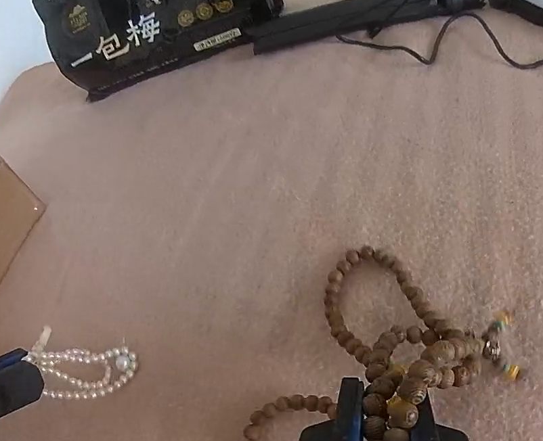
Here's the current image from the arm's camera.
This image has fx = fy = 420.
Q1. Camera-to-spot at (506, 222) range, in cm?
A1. 17.9 cm

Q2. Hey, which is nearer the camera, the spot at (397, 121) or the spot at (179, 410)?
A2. The spot at (179, 410)

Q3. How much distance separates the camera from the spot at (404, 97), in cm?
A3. 26.1 cm

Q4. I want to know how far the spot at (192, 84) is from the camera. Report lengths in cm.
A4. 36.5 cm

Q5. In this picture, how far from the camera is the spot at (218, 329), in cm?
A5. 19.9 cm

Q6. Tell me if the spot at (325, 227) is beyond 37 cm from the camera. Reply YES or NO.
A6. NO

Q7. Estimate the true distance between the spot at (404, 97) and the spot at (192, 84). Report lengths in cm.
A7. 19.6 cm

